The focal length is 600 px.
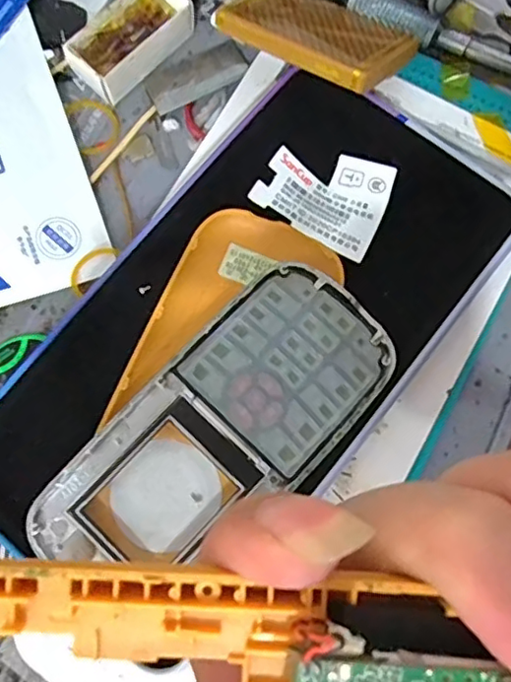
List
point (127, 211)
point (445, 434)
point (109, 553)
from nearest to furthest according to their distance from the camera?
point (109, 553), point (445, 434), point (127, 211)

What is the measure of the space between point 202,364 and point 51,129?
0.365 feet

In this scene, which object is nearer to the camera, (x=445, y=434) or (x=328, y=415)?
(x=328, y=415)

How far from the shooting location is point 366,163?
0.671ft

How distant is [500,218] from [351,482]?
0.331ft

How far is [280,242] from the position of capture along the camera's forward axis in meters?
0.20

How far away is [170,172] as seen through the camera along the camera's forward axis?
0.747ft

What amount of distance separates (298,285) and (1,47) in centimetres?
14.8

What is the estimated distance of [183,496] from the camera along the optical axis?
184 millimetres

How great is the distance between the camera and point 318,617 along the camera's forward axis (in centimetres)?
8.7

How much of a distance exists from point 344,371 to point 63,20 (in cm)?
17.6

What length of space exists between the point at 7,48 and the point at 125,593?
8.52 inches

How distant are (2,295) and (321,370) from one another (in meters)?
0.12

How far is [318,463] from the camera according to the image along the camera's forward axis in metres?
0.18

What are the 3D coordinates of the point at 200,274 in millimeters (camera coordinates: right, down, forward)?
(-18, -22, 198)

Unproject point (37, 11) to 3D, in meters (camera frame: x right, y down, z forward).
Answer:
(-0.084, -0.127, 0.232)

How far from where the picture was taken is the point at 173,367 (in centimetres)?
18.2

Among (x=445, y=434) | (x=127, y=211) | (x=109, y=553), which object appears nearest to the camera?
(x=109, y=553)

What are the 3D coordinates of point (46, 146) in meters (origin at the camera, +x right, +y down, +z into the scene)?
(-0.077, -0.072, 0.222)

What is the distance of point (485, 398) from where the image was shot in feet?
0.67

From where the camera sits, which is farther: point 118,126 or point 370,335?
point 118,126

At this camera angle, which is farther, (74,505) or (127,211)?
(127,211)

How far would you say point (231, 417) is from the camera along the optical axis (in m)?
0.18
